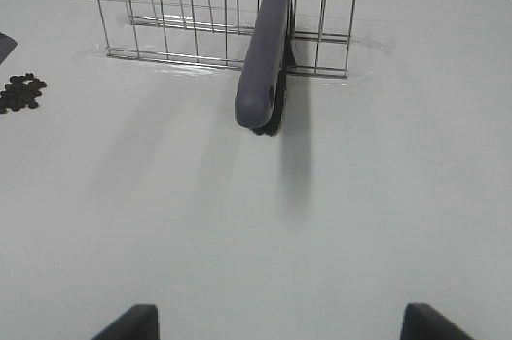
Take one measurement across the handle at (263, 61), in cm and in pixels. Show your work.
Real size ≈ 2.8 cm
Endpoints: (246, 58), (280, 65)
Size in pixels = √((280 - 246)² + (65 - 58)²) = 35 px
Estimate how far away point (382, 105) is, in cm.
55.5
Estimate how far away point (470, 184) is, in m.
0.48
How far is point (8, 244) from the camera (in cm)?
41.1
